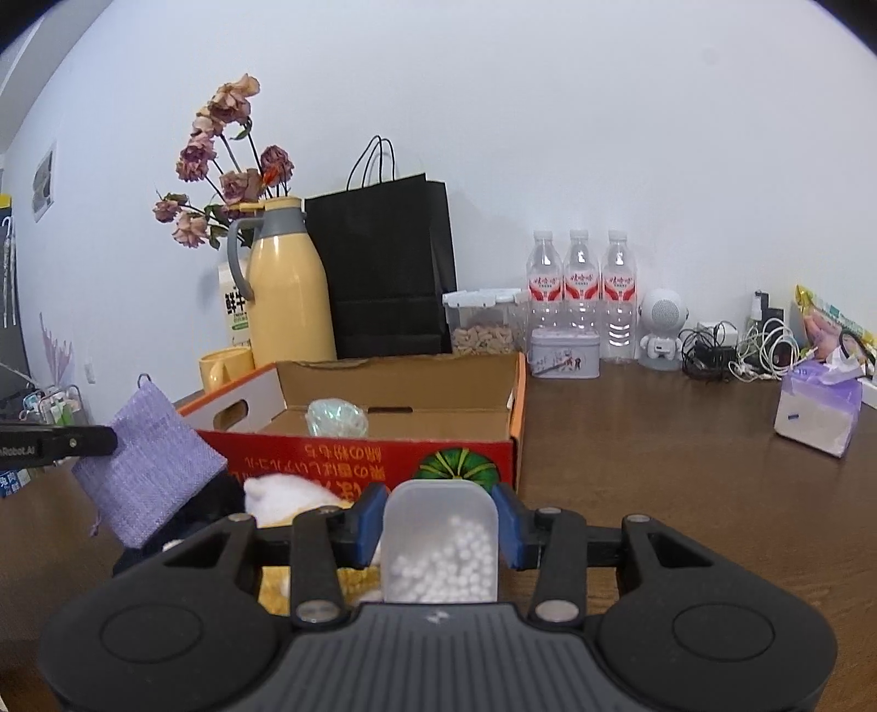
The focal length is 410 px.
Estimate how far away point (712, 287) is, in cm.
59.1
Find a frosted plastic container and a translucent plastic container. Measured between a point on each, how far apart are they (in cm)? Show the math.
Frosted plastic container: pixel (427, 515), depth ≈ 11.1 cm
Translucent plastic container: pixel (482, 320), depth ≈ 60.9 cm
Offset across the image ≈ 16.3 cm
Depth offset = 60.9 - 11.1 = 49.8 cm
Straight-line distance = √(offset across the image² + depth offset²) = √(16.3² + 49.8²) = 52.4 cm
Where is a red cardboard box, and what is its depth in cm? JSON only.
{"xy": [445, 416], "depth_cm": 48.2}
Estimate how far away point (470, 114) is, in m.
0.615
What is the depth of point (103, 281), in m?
1.080
